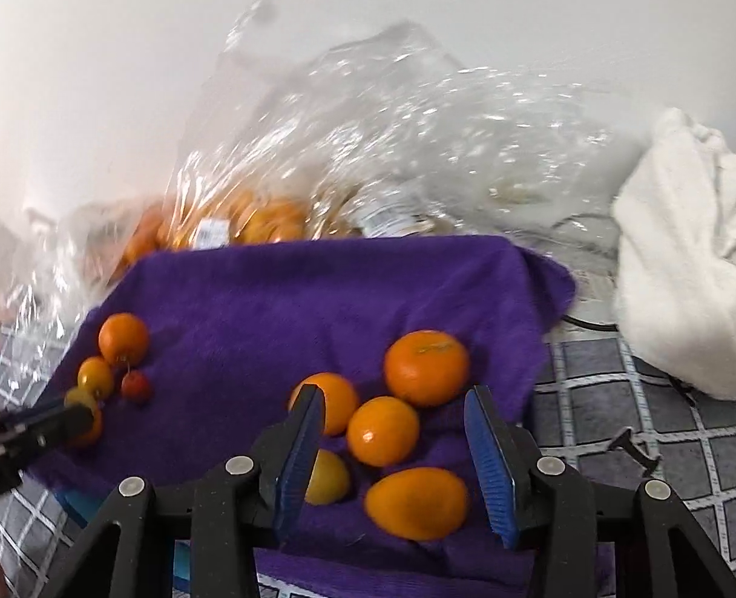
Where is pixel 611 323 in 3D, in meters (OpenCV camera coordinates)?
(0.154, 0.016, 0.201)

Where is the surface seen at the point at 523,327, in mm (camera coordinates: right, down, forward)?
(79, 14, 179)

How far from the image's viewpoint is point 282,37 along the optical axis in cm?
28.5

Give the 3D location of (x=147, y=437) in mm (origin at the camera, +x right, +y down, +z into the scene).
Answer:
(-145, 90, 202)

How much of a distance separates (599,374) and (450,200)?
0.170 meters

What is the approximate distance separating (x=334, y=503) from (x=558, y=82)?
0.374 metres

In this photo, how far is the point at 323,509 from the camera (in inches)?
6.12

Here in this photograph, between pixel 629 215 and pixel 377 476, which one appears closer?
pixel 377 476

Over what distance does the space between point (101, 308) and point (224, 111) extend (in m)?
0.229

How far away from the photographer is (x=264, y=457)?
0.270 feet

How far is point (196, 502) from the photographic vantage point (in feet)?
0.211

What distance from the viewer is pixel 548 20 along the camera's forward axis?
0.768 feet

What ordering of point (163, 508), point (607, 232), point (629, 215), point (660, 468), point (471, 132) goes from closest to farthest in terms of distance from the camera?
point (163, 508) → point (660, 468) → point (629, 215) → point (607, 232) → point (471, 132)

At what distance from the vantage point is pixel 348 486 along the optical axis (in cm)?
15.4

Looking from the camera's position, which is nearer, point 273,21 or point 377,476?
point 377,476

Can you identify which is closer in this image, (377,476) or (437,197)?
(377,476)

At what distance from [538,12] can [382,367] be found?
0.325 m

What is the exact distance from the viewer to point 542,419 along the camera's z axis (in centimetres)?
17.2

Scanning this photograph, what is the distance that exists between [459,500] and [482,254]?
0.154 m

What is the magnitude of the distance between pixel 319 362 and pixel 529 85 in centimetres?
25.8

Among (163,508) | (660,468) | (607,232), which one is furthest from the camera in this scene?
(607,232)

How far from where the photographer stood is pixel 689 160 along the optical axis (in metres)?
0.158

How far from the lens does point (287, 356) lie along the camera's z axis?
0.770 feet
